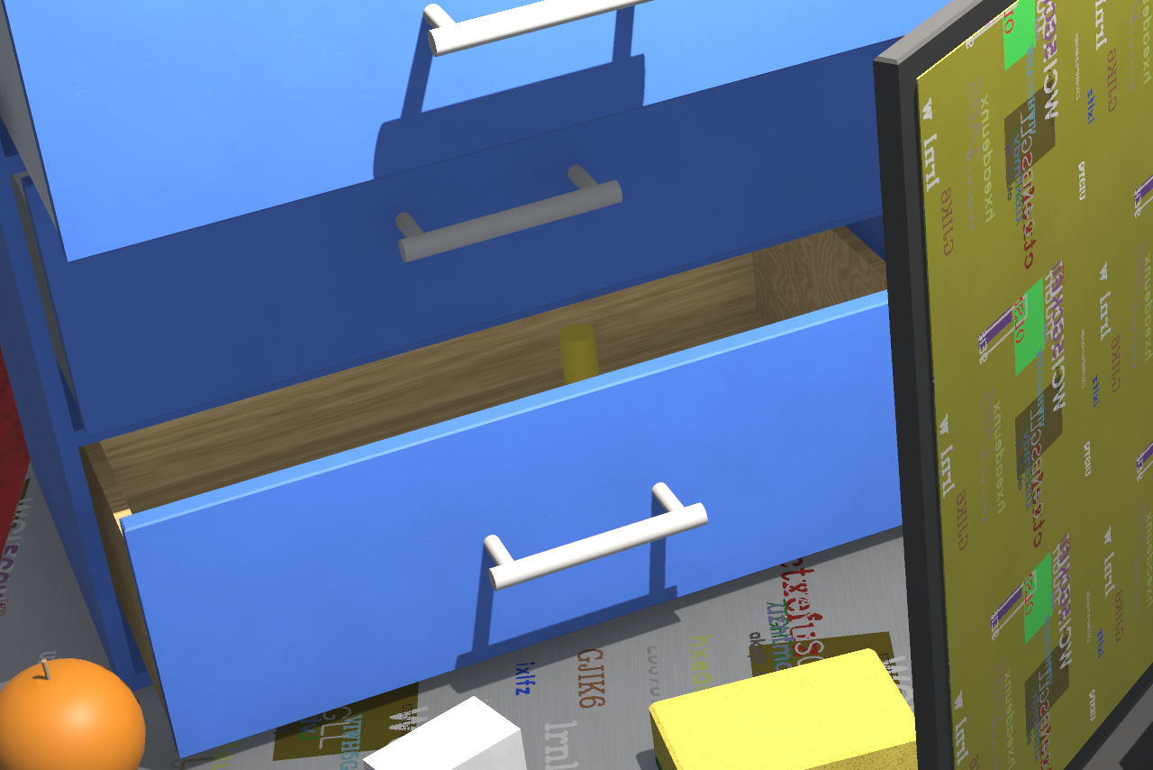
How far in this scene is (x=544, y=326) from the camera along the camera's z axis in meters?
1.483

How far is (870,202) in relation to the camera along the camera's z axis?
131.3 centimetres

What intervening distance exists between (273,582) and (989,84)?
54.8 cm

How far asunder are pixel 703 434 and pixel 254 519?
0.729 feet

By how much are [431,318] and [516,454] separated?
8.2cm

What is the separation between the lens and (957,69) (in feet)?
2.423

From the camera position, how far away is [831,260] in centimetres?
139.5

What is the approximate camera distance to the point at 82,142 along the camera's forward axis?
1030mm

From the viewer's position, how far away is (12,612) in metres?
1.371

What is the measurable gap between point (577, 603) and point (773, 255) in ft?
0.966

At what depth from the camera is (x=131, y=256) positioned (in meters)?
1.180

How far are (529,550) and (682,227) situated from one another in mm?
176

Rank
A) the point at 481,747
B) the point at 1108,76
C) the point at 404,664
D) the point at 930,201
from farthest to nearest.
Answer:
the point at 404,664 > the point at 481,747 > the point at 1108,76 > the point at 930,201

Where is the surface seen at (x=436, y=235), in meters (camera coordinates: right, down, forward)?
(-0.064, -0.068, 1.194)

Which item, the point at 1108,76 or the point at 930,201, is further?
the point at 1108,76

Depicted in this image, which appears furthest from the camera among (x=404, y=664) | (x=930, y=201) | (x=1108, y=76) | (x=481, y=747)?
(x=404, y=664)

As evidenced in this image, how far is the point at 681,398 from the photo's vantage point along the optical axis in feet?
4.074

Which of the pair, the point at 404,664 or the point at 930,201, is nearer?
the point at 930,201

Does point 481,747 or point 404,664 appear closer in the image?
point 481,747

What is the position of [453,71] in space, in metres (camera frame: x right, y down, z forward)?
(-0.051, -0.129, 1.075)

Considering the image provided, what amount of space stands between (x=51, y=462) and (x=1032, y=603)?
60.5cm

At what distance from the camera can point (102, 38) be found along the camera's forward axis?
3.326 feet

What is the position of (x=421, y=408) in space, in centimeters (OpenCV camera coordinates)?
(-8.8, 1.4, 147.8)
